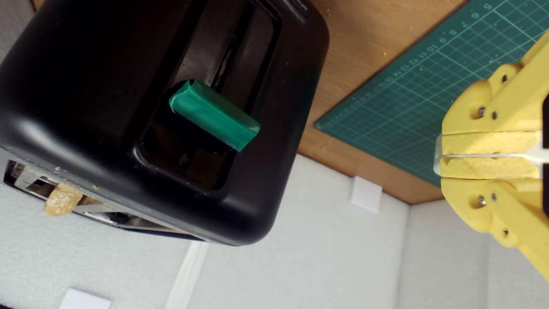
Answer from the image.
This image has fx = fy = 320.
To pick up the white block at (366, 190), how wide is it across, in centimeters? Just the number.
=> 7.7
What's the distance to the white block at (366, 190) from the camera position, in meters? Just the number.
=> 0.782
